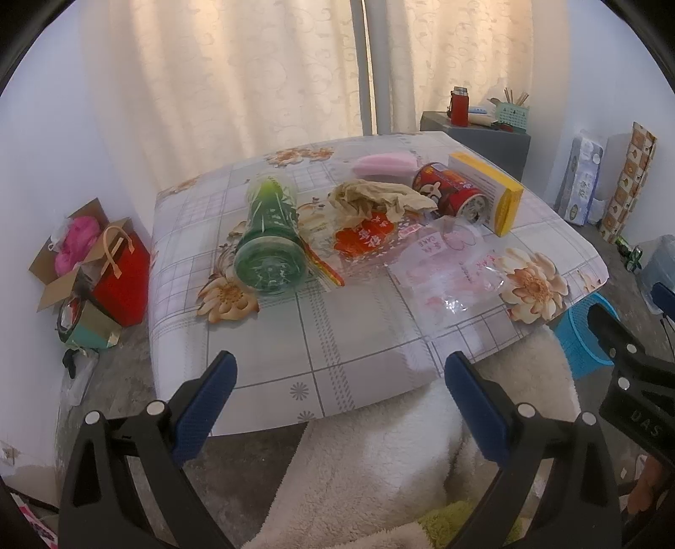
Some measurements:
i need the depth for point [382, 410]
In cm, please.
17.8
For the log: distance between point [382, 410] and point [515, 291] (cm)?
18.5
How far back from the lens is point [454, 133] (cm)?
88.3
